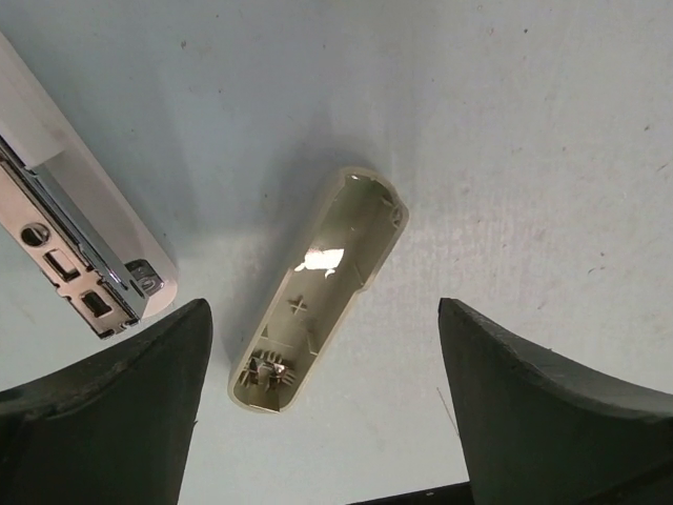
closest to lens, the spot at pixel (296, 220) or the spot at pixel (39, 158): The spot at pixel (39, 158)
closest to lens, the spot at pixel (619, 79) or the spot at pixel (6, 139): The spot at pixel (6, 139)
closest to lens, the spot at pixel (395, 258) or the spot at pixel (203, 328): The spot at pixel (203, 328)
